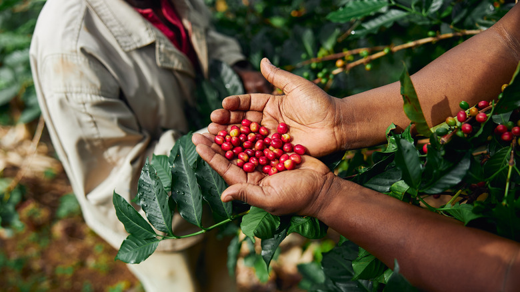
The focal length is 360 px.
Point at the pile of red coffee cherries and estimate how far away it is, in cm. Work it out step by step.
Position in the image: (260, 147)
Edge pixels: (215, 137), (301, 156)
Size in pixels = √((301 − 215)² + (156 − 137)²) = 88 px
Actual size ≈ 12.8 cm
Depth = focal length × actual size / size in pixels = 360 × 12.8 / 88 = 52.4 cm
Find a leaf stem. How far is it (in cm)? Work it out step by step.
Position in the image: (208, 228)
Edge pixels: (161, 239), (249, 212)
Size in pixels = √((249 − 161)² + (239 − 212)²) = 92 px
Actual size ≈ 10.3 cm
Depth = focal length × actual size / size in pixels = 360 × 10.3 / 92 = 40.3 cm
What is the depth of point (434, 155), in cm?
35.2
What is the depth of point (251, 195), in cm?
41.0
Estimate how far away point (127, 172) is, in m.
0.590
